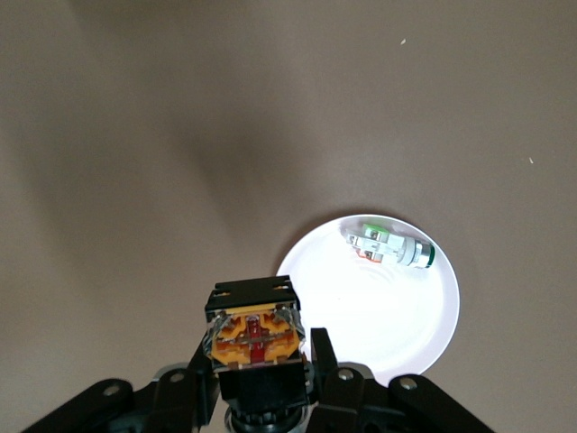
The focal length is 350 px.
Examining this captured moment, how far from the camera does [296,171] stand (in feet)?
1.14

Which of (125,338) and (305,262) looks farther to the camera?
(125,338)

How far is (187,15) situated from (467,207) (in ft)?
1.08

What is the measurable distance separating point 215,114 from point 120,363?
0.968ft

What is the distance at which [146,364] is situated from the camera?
1.271ft

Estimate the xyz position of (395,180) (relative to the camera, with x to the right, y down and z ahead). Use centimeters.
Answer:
(10.3, -3.6, 34.3)

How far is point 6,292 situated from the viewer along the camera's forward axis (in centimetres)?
38.5

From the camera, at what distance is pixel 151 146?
0.35 metres

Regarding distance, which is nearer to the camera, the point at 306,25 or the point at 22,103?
the point at 306,25

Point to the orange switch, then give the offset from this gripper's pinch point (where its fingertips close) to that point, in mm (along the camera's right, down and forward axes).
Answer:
(256, 336), offset (-2, -17, -36)

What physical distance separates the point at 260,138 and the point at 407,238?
0.17 meters

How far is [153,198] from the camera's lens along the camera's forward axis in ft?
1.18

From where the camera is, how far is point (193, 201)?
357 mm

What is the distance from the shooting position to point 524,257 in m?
0.35

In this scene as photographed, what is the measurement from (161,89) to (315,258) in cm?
22.7

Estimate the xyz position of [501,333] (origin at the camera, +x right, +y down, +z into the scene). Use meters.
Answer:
(0.219, 0.120, 0.359)

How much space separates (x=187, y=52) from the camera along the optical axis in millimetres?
336

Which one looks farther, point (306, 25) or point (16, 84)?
point (16, 84)
